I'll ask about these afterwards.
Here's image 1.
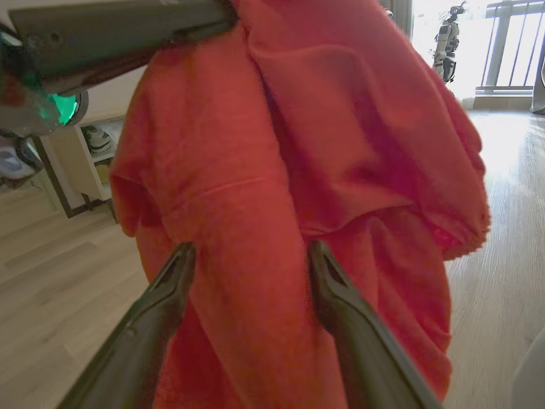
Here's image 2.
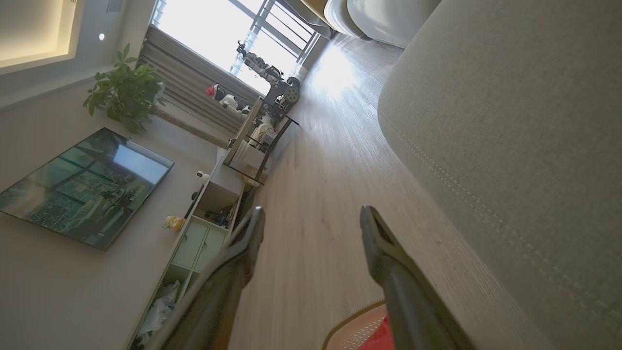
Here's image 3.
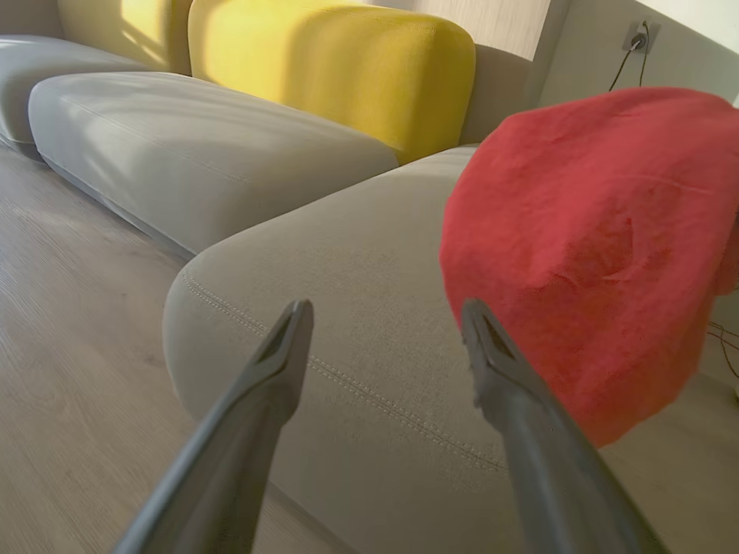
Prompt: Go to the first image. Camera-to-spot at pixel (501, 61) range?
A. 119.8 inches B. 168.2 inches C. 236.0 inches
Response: A

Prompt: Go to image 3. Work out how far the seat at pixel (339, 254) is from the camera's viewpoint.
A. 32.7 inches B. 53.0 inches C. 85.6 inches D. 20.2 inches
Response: D

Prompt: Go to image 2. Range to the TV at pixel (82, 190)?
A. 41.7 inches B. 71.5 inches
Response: B

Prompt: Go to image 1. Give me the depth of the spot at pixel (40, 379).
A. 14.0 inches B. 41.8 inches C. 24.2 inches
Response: C

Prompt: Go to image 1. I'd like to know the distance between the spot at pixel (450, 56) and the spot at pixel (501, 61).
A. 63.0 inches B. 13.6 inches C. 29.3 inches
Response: C

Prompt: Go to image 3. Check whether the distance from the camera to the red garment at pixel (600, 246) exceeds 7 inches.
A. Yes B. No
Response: B

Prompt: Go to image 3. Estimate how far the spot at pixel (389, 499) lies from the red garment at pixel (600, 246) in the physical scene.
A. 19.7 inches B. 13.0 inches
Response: B

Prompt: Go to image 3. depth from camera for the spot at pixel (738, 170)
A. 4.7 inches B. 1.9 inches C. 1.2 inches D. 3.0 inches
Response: A

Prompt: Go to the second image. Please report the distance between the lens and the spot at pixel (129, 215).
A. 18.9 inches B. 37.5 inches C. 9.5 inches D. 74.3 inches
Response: D

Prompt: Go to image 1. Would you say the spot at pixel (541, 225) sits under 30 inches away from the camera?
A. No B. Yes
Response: A

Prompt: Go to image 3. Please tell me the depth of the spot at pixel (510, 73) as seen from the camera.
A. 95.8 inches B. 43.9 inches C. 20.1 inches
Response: B

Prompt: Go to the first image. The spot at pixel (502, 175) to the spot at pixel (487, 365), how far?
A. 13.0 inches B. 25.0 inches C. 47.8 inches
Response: C

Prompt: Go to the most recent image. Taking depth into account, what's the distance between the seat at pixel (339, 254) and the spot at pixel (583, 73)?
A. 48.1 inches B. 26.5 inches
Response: A

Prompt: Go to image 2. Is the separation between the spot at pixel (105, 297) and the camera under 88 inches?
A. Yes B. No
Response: A

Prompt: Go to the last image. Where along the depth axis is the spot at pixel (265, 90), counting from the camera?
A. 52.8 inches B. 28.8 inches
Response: A

